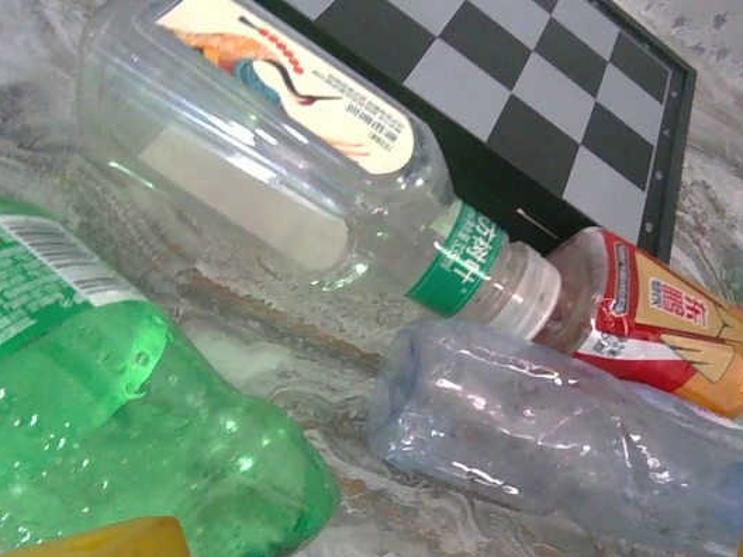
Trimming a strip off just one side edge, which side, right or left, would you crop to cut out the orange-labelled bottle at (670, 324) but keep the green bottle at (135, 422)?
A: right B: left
A: right
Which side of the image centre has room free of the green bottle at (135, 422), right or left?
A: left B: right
B: right
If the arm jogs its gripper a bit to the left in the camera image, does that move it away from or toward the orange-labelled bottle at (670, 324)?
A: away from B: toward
A: away from
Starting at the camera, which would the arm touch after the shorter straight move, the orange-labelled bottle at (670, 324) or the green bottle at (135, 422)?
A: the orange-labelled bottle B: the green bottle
B: the green bottle
